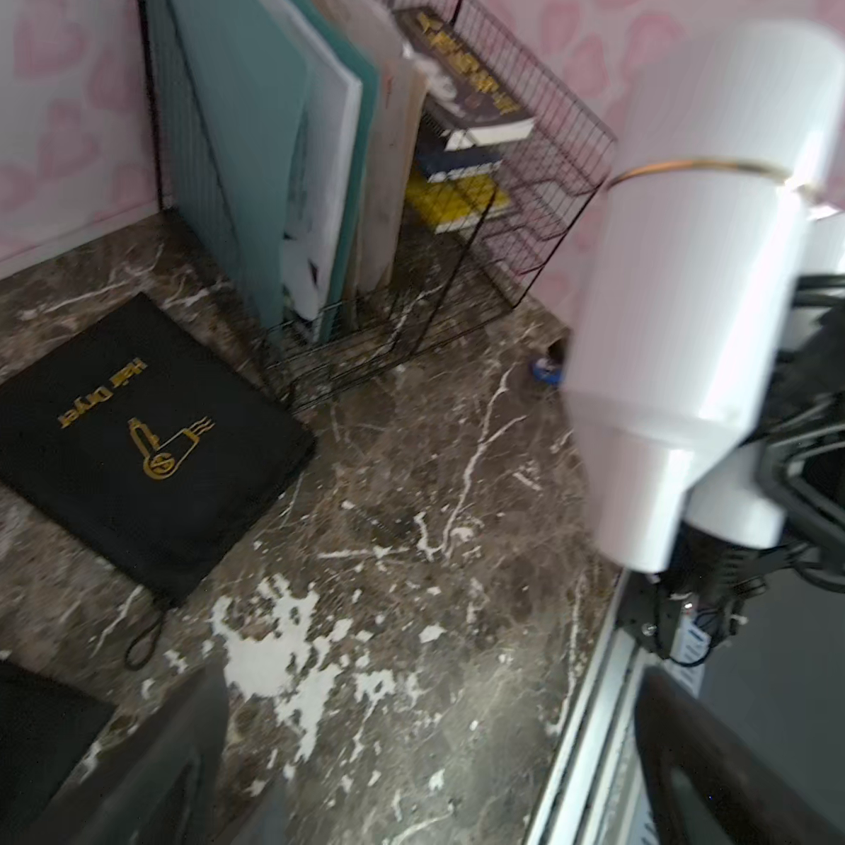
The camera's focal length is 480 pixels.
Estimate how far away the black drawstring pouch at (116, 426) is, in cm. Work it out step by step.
True size ≈ 24.7 cm
Edge pixels: (49, 352), (228, 550)
Size in the image = √((228 - 49)² + (550 - 352)²) = 267 px
Depth = focal length × true size / size in the image = 480 × 24.7 / 267 = 44.4 cm
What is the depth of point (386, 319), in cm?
63.8
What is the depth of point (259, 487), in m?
0.47
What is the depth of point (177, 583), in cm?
39.5
